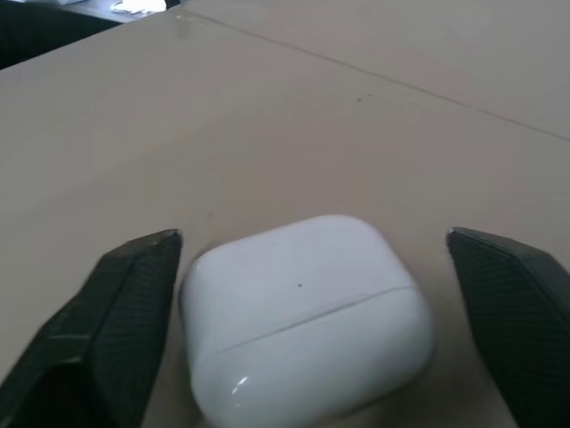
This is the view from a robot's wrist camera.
Q1. Which of the surface at (468, 316) and the surface at (528, 292) is at the front, depth-wise?
A1. surface at (528, 292)

Q2. Please compute the straight-line distance between the white rounded case near (302, 320) and the surface at (528, 292). Report lengths in centimeters. Round it. Number only.
A2. 4

Q3. So how far away from us is the surface at (436, 112) in this picture in centimeters? Round it. Number only.
A3. 16

Q4. How far from the camera would you say the surface at (99, 303) is in centimeters? Round it. Number only.
A4. 6

Q5. Find the depth of the white rounded case near (302, 320). Report lengths in centimeters. Round it. Number only.
A5. 8

